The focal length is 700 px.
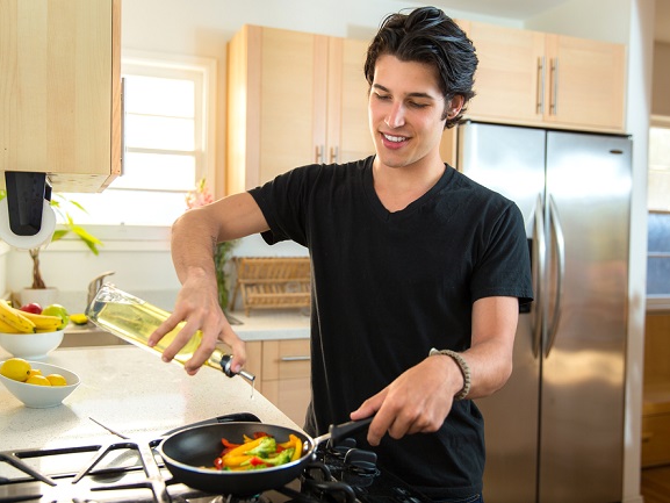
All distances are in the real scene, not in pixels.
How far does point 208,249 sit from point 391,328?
393 mm

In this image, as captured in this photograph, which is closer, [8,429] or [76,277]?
[8,429]

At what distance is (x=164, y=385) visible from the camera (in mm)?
1766

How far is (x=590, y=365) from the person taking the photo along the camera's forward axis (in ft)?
10.9

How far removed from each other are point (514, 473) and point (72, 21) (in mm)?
2743

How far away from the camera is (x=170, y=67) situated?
3452mm

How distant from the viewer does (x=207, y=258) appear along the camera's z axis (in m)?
1.29

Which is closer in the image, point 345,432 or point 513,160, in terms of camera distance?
point 345,432

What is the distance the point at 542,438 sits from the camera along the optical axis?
325cm

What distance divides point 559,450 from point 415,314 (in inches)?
88.9

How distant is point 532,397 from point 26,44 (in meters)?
2.67

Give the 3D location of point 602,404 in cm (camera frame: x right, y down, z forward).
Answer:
(128, 74, 337)

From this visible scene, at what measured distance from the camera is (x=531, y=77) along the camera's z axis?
3.38m

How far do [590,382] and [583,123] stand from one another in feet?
4.12

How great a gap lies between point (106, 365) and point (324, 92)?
172cm

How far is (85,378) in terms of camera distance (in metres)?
1.84

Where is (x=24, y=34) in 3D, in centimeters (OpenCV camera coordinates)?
(-55, -38, 122)

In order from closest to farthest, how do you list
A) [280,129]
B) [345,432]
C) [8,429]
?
[345,432] < [8,429] < [280,129]

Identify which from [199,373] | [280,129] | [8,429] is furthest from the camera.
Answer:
[280,129]

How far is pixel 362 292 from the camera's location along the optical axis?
142 cm

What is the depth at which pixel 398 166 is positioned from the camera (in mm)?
1392

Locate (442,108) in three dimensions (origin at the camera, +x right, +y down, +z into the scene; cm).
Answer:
(21, -28, 138)
